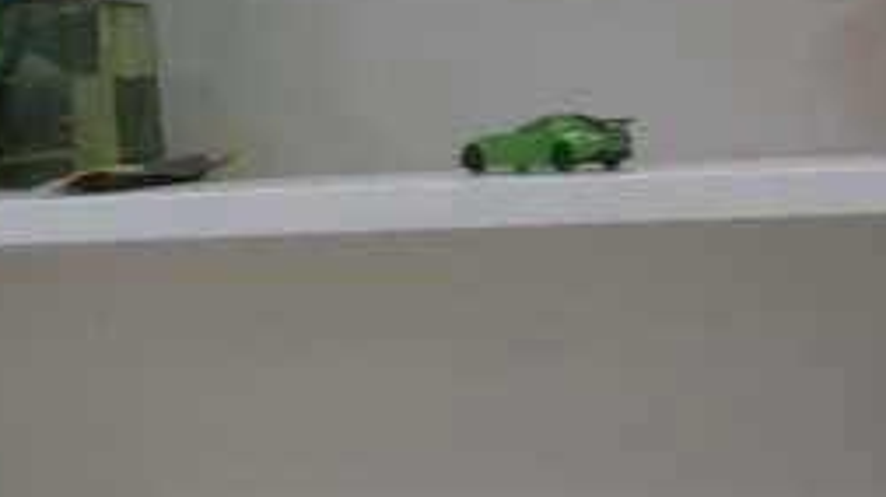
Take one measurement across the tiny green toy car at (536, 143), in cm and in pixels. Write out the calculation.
True span ≈ 7.8 cm
Edge pixels: (464, 143), (632, 143)
Span in pixels = 632 - 464 = 168 px
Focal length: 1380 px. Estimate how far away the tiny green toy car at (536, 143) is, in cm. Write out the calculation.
Depth = focal length × true span / span in pixels = 1380 × 7.8 / 168 = 64.1 cm
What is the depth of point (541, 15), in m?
0.761
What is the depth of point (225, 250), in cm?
79.5
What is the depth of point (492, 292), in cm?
78.8
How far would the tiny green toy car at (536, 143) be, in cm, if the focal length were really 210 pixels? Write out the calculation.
Depth = focal length × true span / span in pixels = 210 × 7.8 / 168 = 9.8 cm
